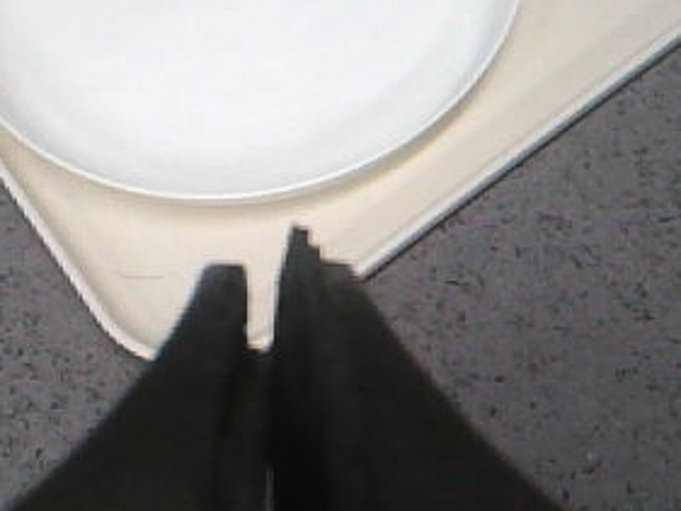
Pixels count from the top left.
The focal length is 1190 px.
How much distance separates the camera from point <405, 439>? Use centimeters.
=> ~8.5 centimeters.
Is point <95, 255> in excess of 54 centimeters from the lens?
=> No.
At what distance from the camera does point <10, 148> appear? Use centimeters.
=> ~35.4 centimeters.
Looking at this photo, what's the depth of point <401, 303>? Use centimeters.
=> ~33.1 centimeters.
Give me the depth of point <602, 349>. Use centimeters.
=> ~32.3 centimeters.
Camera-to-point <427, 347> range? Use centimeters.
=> ~32.6 centimeters.
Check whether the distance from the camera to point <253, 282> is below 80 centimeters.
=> Yes.
